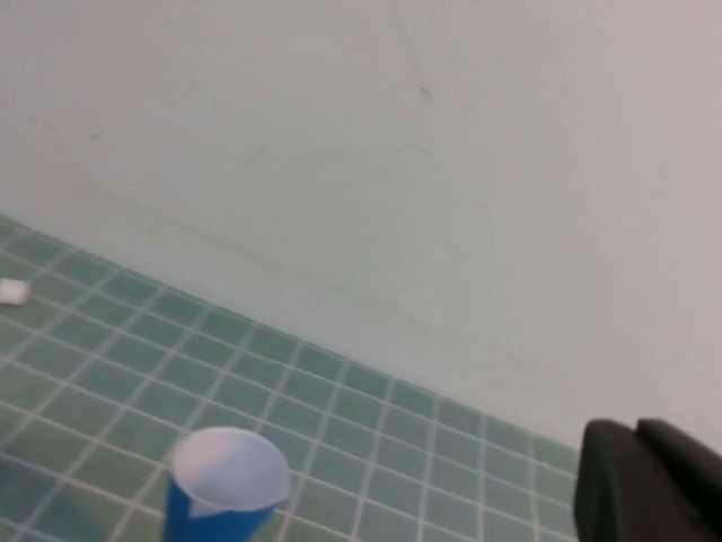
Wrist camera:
Q1. Is the distance from the camera to the spot at pixel [45, 477] greater than the distance to the spot at pixel [309, 468]? (Y/N)
A1. N

Q2. How far are the spot at pixel [45, 477] and the spot at pixel [78, 94] from each other?
A2. Approximately 0.339 m

Q3. Depth to the spot at pixel [524, 474], please.
A3. Approximately 0.616 m

Q4. Can you tell how far the spot at pixel [525, 503] is from the camera?
A4. Approximately 0.583 m

Q5. What's the distance between the spot at pixel [657, 494] and the spot at pixel [309, 468]?
A5. Approximately 0.468 m

Q6. Need depth of the spot at pixel [78, 94] from the camera.
A6. Approximately 0.609 m

Q7. quick q: the spot at pixel [474, 481] farther from cam than the spot at pixel [657, 494]? (Y/N)
A7. Y

